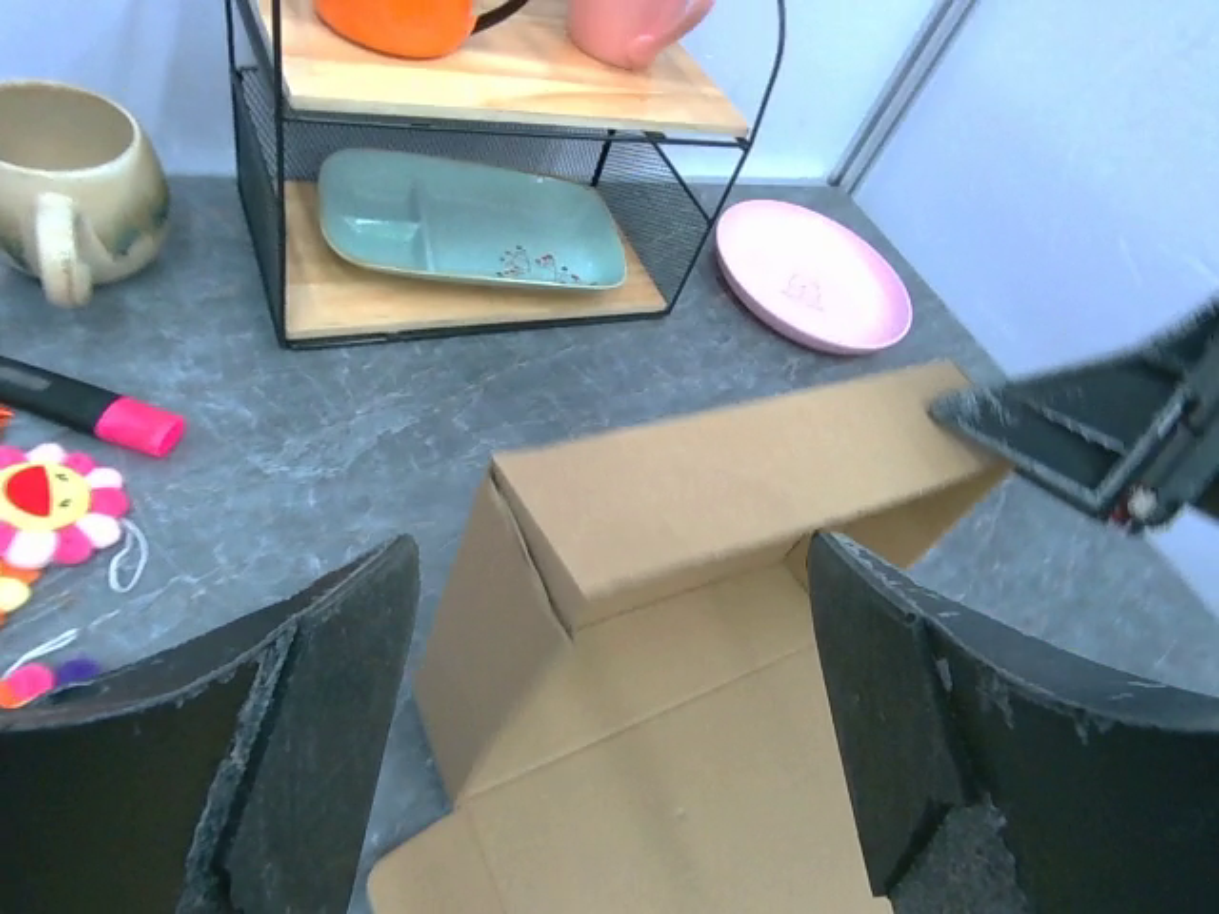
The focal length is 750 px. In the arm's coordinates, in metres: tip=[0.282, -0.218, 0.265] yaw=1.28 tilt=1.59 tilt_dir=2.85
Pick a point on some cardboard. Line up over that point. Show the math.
Cardboard: pixel (623, 705)
Going straight down, the gripper lands at: (427, 849)
Error right in the image ≈ 0.093 m
Error up in the image ≈ 0.078 m
Image right, in the arm's axes = (cos(yaw), sin(yaw)) = (cos(1.28), sin(1.28)) = (0.287, 0.958)
Image up, in the arm's axes = (-sin(yaw), cos(yaw)) = (-0.958, 0.287)
Move = error right × image right + error up × image up = 0.093 × (0.287, 0.958) + 0.078 × (-0.958, 0.287) = (-0.048, 0.111) m
Target = tip + move = (0.282, -0.218) + (-0.048, 0.111) = (0.234, -0.107) m
Distance to move = √((-0.048)² + 0.111²) = 0.121 m
Lined up already (within 0.02 m)? 0.121 ≥ 0.02, so no
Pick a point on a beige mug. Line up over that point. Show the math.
Beige mug: pixel (82, 179)
Going straight down, the gripper lands at: (427, 849)
Error right in the image ≈ -0.237 m
Error up in the image ≈ 0.280 m
Image right, in the arm's axes = (cos(yaw), sin(yaw)) = (cos(1.28), sin(1.28)) = (0.287, 0.958)
Image up, in the arm's axes = (-sin(yaw), cos(yaw)) = (-0.958, 0.287)
Move = error right × image right + error up × image up = -0.237 × (0.287, 0.958) + 0.280 × (-0.958, 0.287) = (-0.336, -0.147) m
Target = tip + move = (0.282, -0.218) + (-0.336, -0.147) = (-0.054, -0.365) m
Distance to move = √((-0.336)² + (-0.147)²) = 0.367 m
Lined up already (within 0.02 m)? 0.367 ≥ 0.02, so no
